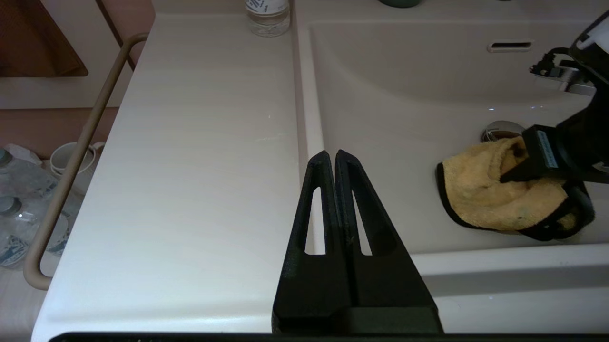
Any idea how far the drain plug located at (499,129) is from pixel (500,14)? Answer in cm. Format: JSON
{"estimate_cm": 16}
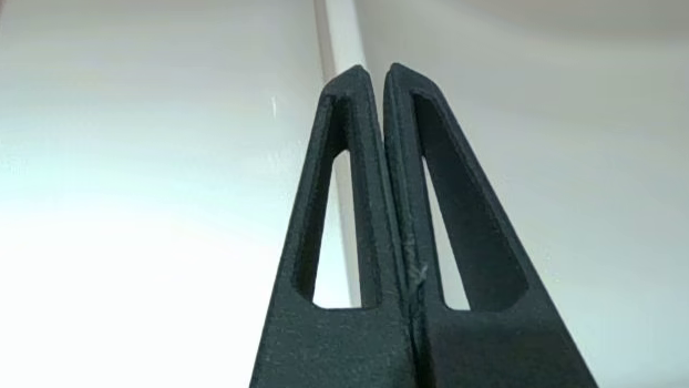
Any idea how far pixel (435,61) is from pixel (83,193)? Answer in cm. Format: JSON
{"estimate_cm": 24}
